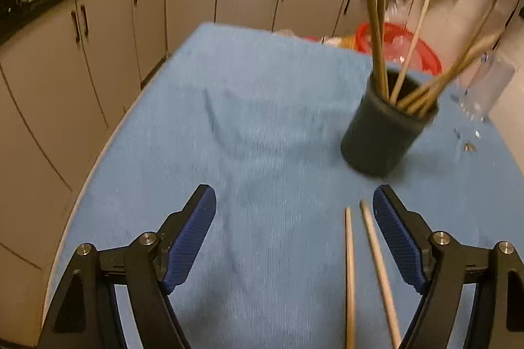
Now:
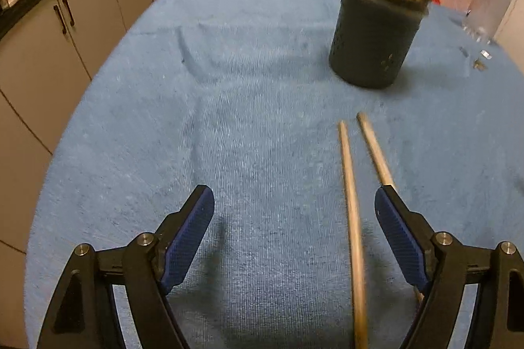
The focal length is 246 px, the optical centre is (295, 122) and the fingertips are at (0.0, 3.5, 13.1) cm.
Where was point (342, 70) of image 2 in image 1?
[351, 158]
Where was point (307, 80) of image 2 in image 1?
[321, 165]
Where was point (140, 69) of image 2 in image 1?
[170, 128]
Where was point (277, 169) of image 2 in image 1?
[292, 245]
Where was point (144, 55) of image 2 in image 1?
[173, 114]
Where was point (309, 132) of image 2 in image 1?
[320, 215]
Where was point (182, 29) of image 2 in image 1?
[209, 91]
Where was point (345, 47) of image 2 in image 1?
[356, 141]
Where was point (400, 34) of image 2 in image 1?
[404, 138]
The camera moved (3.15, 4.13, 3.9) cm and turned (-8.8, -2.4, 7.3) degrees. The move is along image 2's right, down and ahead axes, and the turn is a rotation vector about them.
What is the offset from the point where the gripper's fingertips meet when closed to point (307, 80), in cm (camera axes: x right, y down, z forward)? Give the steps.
Same point in image 1: (321, 165)
Lens distortion: small
Corrected for the turn = (321, 165) rotated by (8.8, 2.4, -7.3) degrees = (334, 123)
Disparity in y = 123 − 80 = 43 px
Pixels from centre = 123 − 122 = 1 px
Depth = (focal length × move down − pixels from centre × move ahead) ÷ disparity = (246 × 4.13 − 1 × 3.9) ÷ 43 = (1015.98 − 3.9) ÷ 43 = 1012.08 ÷ 43 = 23.5 cm
Right of the camera = (x − centre x) × depth ÷ focal length = (307 − 295) × 23.5 ÷ 246 = 1.1 cm
Down from the camera = (y − centre y) × depth ÷ focal length = (80 − 122) × 23.5 ÷ 246 = -4.0 cm
From the fingertips = (right, down, depth) − fingertips = (1.1, -4.0, 23.5) − (0.0, 3.5, 13.1) = (1.1, -7.5, 10.4) cm
If I closed now, would that point be between the fingertips? no
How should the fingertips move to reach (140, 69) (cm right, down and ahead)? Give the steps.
Same point in image 1: (170, 128)
Lens distortion: too large to triangulate
Depth by eye ≈ 21.6 cm
Right of the camera ≈ -16.2 cm
Down from the camera ≈ -5.6 cm
From the fingertips = (right, down, depth) − fingertips = (-16.2, -5.6, 21.6) − (0.0, 3.5, 13.1) = (-16.2, -9.1, 8.5) cm
If I closed now, would that point be between the fingertips? no
